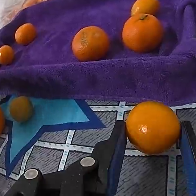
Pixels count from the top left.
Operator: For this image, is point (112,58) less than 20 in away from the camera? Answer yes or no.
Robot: yes
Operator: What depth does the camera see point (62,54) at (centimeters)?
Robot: around 24.1 cm
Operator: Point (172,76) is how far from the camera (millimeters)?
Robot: around 128 mm
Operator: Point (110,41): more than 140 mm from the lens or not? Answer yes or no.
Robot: yes
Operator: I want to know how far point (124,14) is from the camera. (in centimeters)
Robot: around 25.5 cm
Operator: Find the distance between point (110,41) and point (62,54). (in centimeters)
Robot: around 6.7 cm
